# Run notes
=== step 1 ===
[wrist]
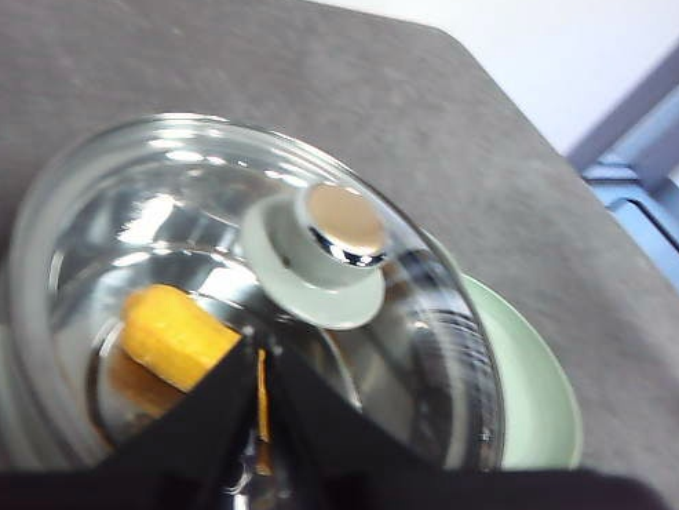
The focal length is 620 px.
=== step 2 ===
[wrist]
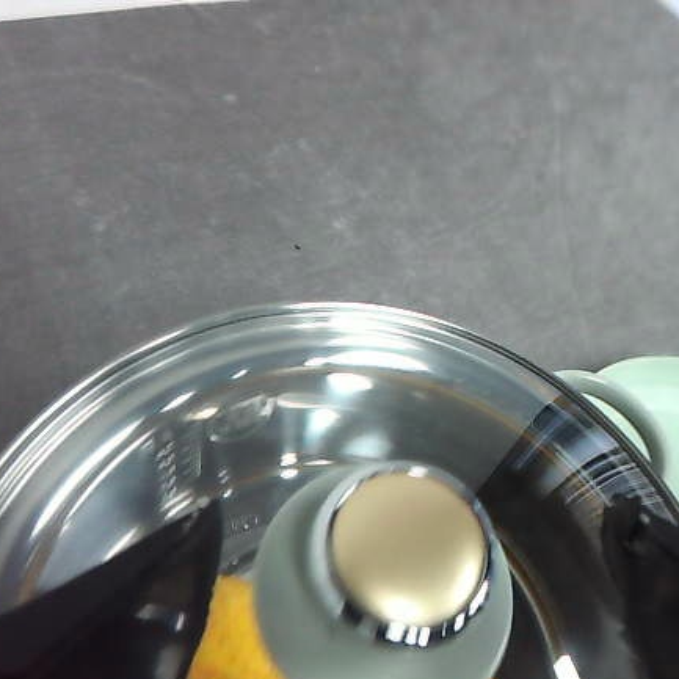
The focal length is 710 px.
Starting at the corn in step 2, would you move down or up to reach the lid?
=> Up
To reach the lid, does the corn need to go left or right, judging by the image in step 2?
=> Right
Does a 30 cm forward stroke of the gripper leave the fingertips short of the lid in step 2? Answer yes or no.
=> No
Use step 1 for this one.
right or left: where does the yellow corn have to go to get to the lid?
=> Right
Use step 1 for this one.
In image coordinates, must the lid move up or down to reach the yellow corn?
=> Down
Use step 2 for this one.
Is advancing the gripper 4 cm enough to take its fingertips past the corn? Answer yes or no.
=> No
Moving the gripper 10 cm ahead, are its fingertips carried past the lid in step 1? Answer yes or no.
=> No
